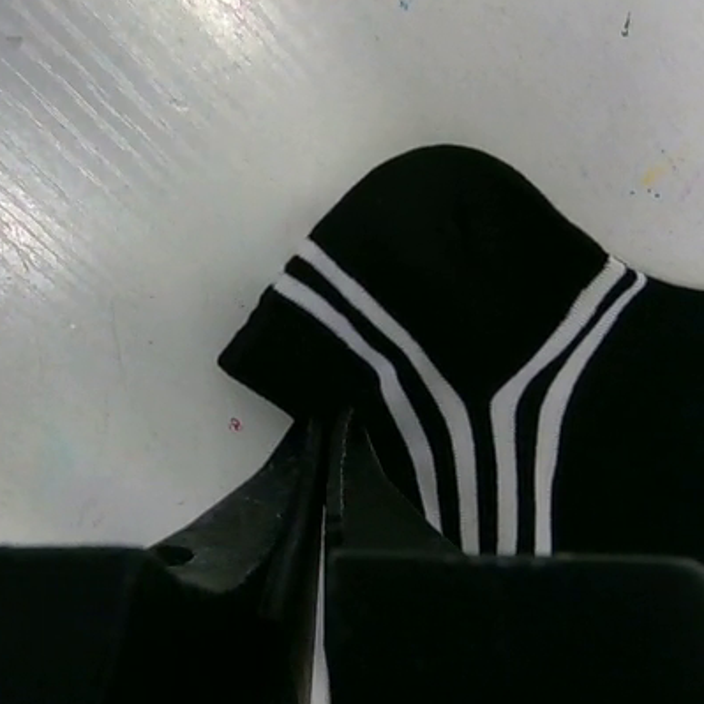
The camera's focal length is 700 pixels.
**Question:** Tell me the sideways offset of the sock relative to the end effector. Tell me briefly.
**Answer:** Estimate: 51 mm right.

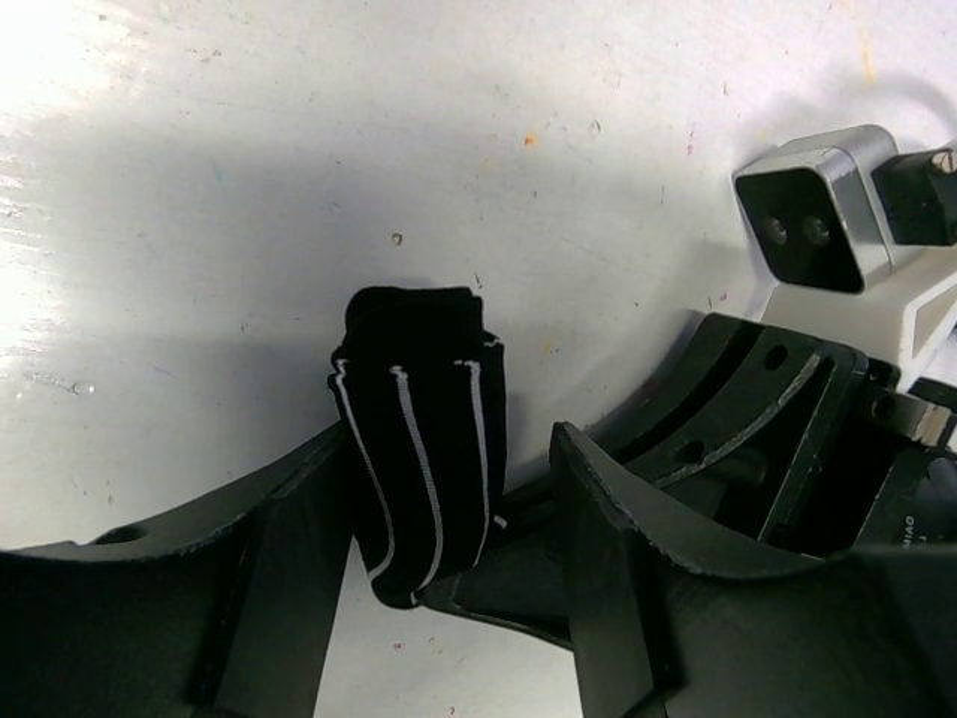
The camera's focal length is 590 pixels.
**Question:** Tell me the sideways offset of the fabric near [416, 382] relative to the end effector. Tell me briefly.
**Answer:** Estimate: 7 mm left.

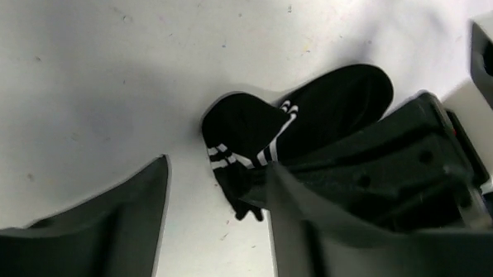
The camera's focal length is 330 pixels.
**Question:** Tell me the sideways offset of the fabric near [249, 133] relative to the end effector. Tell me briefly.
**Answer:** Estimate: 17 mm right.

